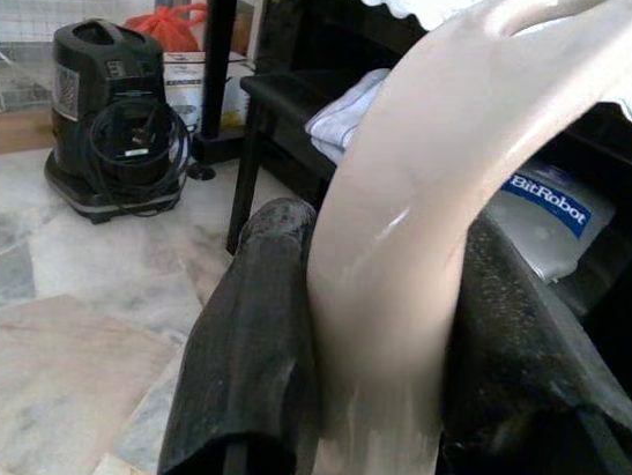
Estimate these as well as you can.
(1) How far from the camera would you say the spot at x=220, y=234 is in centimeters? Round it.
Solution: Estimated at 119 centimetres.
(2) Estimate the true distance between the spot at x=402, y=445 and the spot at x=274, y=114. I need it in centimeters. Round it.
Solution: Estimated: 87 centimetres.
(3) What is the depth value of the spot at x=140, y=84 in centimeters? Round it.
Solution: It's about 96 centimetres away.
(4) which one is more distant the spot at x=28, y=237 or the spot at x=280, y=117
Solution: Farther: the spot at x=28, y=237
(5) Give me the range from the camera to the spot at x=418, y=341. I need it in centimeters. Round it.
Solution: That's 6 centimetres.
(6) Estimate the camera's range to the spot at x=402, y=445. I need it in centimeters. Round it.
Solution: It's roughly 7 centimetres from the lens.
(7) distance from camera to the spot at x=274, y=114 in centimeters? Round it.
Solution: 89 centimetres, roughly.
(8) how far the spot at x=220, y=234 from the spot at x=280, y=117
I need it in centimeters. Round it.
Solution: Around 42 centimetres, point to point.
